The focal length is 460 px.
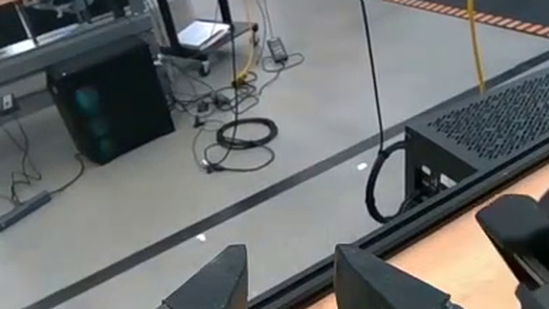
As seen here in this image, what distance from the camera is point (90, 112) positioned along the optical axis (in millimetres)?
2113

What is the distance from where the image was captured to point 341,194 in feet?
5.781

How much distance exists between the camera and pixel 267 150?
2107 mm

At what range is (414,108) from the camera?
2207 millimetres

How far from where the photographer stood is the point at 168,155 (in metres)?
2.227

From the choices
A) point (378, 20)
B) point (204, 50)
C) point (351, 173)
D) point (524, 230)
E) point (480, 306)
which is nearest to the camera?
point (524, 230)

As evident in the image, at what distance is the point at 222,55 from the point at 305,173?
1.534 meters

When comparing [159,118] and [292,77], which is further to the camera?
[292,77]

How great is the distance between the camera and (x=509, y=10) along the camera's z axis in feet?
9.795

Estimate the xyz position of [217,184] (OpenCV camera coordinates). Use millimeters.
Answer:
(-243, 132, 1950)

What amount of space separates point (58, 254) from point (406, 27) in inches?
96.13

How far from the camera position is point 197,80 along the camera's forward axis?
2898 millimetres

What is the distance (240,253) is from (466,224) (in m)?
0.359

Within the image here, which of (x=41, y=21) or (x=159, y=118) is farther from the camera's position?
(x=41, y=21)

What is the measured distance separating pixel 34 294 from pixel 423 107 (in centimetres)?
182.9

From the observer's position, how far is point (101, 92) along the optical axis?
2.112 m

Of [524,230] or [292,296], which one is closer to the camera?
[524,230]

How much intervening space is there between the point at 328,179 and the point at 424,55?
3.966 ft

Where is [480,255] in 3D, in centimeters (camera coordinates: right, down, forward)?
(16.7, 8.3, 37.7)

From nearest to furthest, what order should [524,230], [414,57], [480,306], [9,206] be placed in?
1. [524,230]
2. [480,306]
3. [9,206]
4. [414,57]

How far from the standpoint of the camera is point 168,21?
2.972m

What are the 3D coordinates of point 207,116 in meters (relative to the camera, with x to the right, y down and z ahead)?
(-0.362, -0.199, 2.492)

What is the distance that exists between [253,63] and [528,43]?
1545 mm
